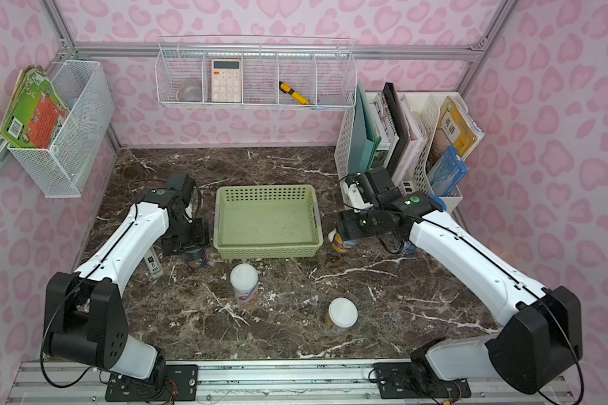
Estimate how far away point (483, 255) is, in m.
0.482
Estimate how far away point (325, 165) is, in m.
1.179
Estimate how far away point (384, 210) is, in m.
0.605
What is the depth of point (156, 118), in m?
1.184
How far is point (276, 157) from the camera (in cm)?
120.1
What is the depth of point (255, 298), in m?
0.852
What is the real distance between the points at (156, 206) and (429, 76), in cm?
94.5
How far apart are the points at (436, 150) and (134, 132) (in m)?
1.058
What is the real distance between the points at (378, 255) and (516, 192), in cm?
40.2
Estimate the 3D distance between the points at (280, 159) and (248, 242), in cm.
35.5
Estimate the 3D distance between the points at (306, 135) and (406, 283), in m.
0.599
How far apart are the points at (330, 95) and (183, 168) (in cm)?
55.8
